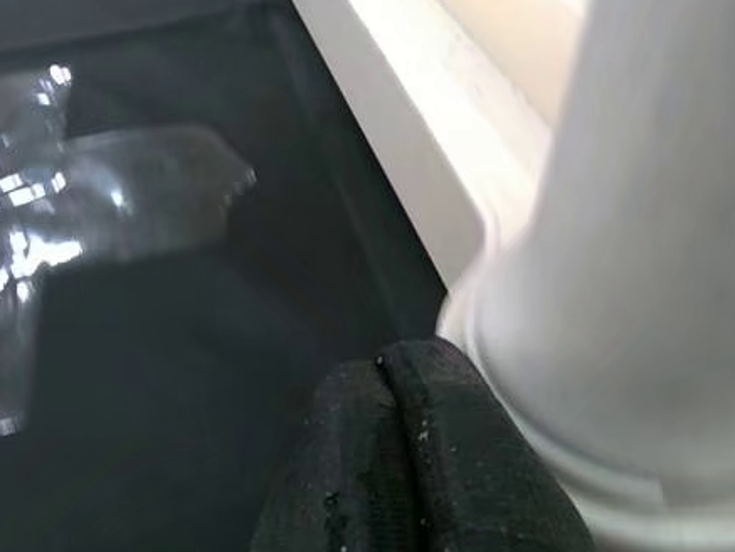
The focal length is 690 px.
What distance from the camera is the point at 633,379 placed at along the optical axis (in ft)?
0.291

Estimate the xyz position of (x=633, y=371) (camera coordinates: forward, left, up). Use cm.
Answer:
(8.8, -3.4, -1.2)

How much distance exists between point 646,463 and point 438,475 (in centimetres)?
4.0

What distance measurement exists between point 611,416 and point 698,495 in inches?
0.62

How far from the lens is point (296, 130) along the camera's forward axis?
28.5 centimetres

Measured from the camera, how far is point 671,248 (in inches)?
3.04

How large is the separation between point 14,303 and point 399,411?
0.195 meters

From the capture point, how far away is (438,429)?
2.80 inches

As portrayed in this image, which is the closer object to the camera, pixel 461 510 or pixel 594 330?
pixel 461 510

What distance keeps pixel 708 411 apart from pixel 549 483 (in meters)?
0.033

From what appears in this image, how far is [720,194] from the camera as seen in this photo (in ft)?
0.236

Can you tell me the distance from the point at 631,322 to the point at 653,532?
0.102 feet

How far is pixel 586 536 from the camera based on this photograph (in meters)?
0.064

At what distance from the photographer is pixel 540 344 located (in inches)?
3.77

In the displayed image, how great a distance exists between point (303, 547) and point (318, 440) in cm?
1.2

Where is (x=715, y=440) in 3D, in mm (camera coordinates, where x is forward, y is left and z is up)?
(89, -45, -21)

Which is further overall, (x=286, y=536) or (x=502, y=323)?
(x=502, y=323)

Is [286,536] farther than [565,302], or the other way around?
[565,302]

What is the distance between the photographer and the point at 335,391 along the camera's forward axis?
7.9 centimetres

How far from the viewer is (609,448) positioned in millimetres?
93

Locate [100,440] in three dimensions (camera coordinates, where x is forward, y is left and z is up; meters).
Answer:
(0.194, 0.077, -0.047)
